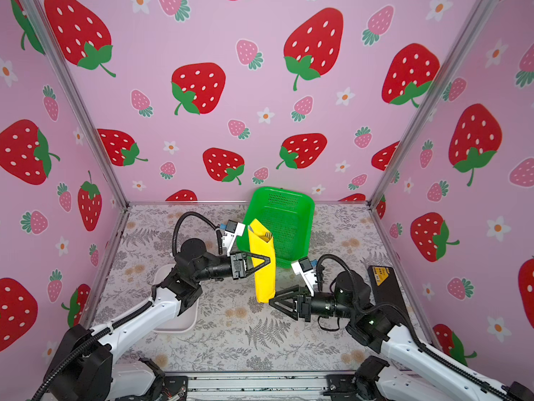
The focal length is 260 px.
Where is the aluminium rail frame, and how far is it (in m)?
(238, 398), 0.740 m
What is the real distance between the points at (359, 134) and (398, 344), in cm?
79.6
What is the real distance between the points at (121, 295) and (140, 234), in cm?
28.4
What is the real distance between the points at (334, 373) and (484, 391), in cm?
42.5
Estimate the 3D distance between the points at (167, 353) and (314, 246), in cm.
67.9
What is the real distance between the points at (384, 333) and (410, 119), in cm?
82.2
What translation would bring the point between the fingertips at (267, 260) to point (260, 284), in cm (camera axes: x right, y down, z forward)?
-2.1, 6.0, -0.8
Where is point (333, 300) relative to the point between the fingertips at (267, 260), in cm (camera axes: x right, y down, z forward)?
15.0, 9.0, -4.9
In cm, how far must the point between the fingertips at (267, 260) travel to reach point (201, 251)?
18.6
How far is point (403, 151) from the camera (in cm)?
103.3
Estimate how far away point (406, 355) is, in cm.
51.1
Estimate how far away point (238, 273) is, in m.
0.616
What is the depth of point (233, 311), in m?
0.906
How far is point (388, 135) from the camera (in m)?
1.028
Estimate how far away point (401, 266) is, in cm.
108.0
